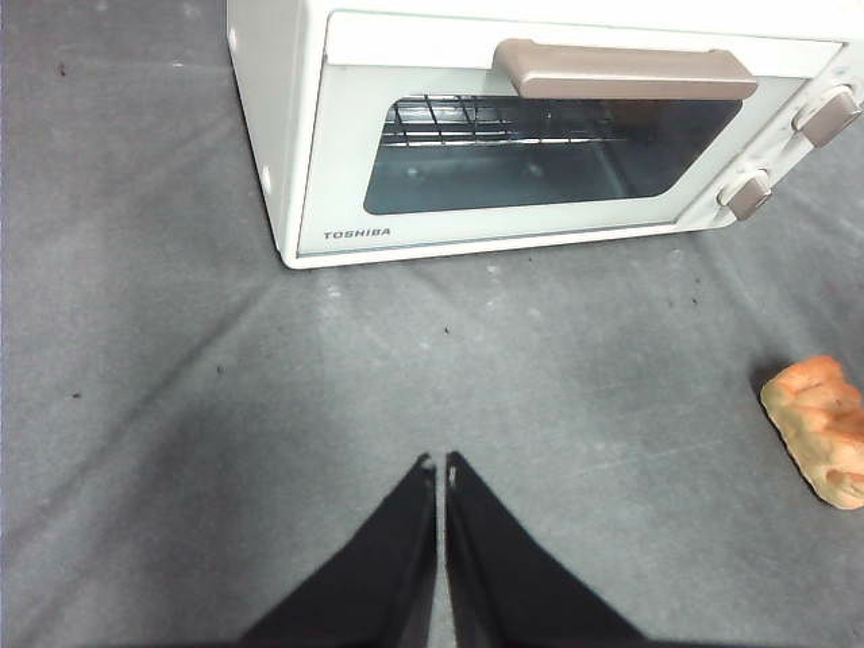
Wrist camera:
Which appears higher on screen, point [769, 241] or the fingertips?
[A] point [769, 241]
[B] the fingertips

A

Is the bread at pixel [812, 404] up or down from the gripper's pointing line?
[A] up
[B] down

B

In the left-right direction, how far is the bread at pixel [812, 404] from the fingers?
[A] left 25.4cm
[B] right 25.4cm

B

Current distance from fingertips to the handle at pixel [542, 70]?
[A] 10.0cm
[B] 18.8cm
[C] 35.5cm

B

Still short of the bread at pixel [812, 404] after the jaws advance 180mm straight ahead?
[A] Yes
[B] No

A

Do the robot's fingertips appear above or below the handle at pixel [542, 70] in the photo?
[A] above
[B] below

B

